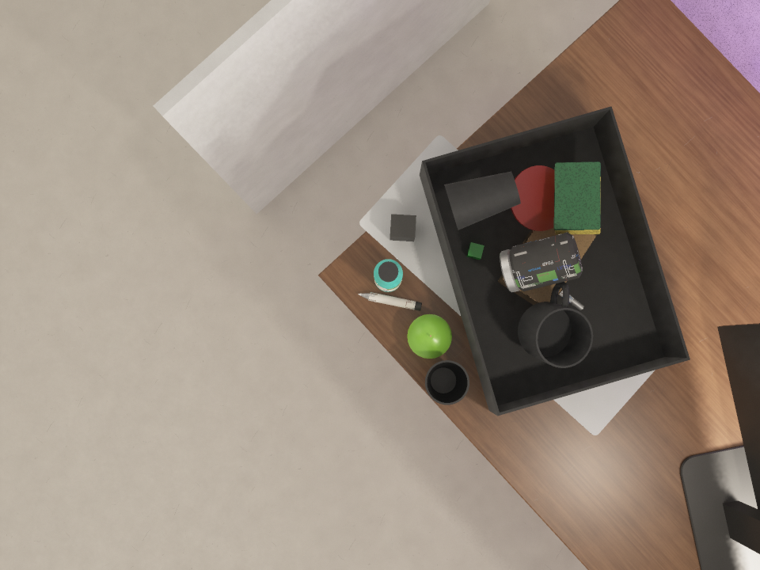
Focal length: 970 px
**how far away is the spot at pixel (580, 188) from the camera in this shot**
roughly 4.8 ft

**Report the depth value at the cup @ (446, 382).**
roughly 5.1 ft

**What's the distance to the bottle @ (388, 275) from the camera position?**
roughly 4.7 ft

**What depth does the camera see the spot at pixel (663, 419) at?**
roughly 5.1 ft

